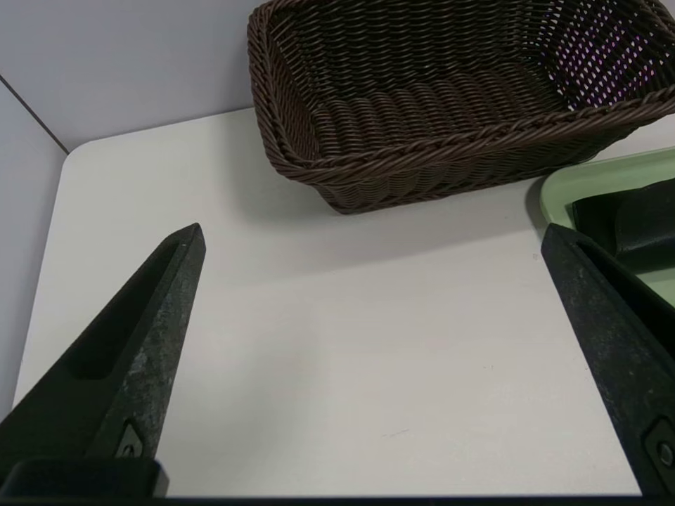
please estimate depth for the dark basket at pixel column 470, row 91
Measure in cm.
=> approximately 43.2 centimeters
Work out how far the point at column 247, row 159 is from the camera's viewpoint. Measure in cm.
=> approximately 43.5 centimeters
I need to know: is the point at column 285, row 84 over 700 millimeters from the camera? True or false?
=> false
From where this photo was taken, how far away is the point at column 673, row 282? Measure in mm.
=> approximately 324 millimeters
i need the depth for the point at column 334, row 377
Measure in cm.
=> approximately 32.1 centimeters
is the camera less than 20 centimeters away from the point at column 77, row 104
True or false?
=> false
